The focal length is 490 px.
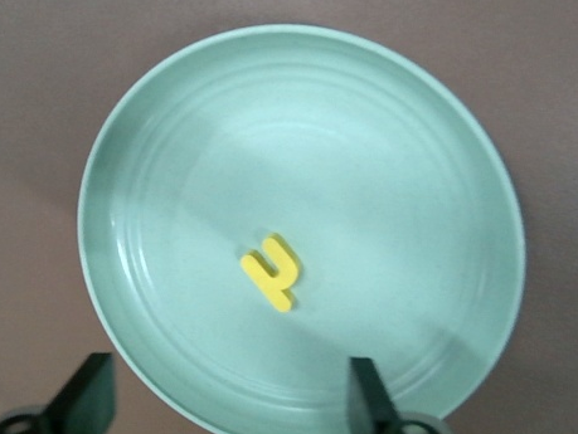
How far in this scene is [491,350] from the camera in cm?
20.7

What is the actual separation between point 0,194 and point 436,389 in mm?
253

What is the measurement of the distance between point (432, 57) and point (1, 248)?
25.7 centimetres

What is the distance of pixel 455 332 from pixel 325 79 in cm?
12.6

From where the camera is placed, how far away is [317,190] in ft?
0.75

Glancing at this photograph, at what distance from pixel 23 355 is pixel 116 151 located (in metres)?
0.16

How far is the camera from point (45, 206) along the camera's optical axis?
0.873 feet

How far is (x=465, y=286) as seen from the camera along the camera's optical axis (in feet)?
0.72

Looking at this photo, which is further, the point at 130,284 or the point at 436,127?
the point at 130,284

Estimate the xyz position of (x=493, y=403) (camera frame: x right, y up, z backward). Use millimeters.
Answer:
(98, -90, -243)

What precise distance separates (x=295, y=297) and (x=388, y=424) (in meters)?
0.13

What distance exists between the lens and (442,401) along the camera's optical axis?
0.22m

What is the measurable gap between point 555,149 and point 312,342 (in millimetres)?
141

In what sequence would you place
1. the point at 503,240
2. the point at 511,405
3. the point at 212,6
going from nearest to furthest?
the point at 503,240 < the point at 212,6 < the point at 511,405

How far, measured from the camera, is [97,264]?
242mm

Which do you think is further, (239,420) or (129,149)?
(239,420)

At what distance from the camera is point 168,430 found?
0.29m

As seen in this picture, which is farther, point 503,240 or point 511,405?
point 511,405

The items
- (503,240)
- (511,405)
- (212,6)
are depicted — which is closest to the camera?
(503,240)

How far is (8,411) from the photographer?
1.032 feet

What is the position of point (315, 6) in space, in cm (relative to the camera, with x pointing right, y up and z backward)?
(1.1, 9.2, -21.1)

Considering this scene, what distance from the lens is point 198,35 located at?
0.736 ft

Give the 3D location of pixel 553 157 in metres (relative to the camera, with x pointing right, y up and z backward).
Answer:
(0.110, 0.025, -0.209)
